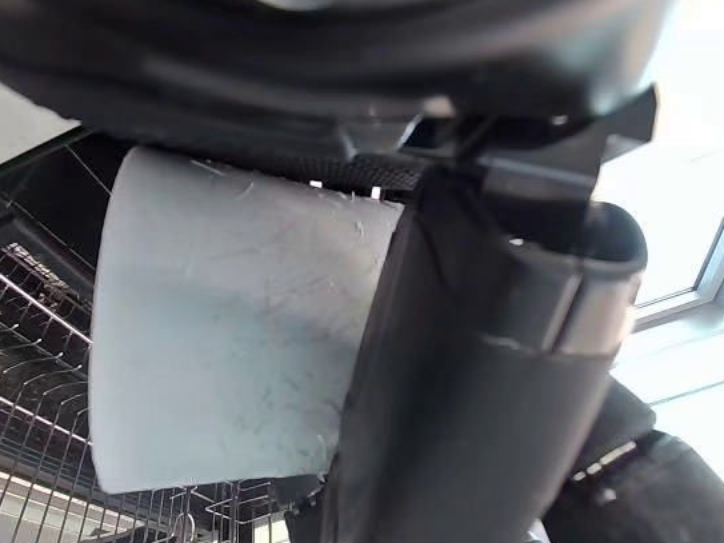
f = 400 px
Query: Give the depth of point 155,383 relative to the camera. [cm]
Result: Roughly 8.3 cm.
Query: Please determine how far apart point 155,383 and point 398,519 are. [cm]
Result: Roughly 5.5 cm.
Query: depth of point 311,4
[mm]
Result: Roughly 44 mm.
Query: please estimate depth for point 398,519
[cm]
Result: Roughly 6.8 cm.
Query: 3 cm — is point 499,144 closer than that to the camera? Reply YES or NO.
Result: NO.
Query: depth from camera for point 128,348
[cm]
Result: Roughly 8.3 cm.
